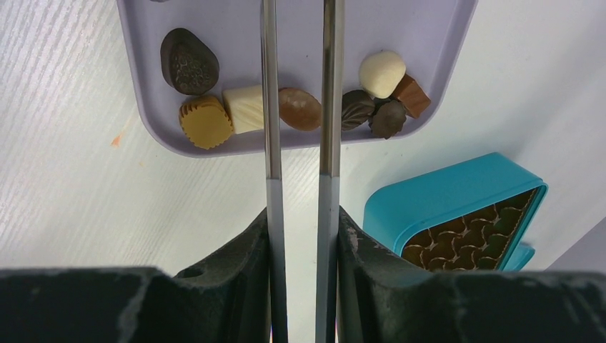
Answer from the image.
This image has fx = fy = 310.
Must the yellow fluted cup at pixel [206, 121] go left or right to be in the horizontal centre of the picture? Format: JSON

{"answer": "right"}

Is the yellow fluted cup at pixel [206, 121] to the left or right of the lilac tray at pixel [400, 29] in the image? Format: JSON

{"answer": "left"}

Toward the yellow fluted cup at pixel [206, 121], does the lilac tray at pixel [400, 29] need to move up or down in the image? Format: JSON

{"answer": "down"}

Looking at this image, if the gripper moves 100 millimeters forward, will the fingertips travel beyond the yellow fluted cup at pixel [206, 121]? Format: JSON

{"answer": true}

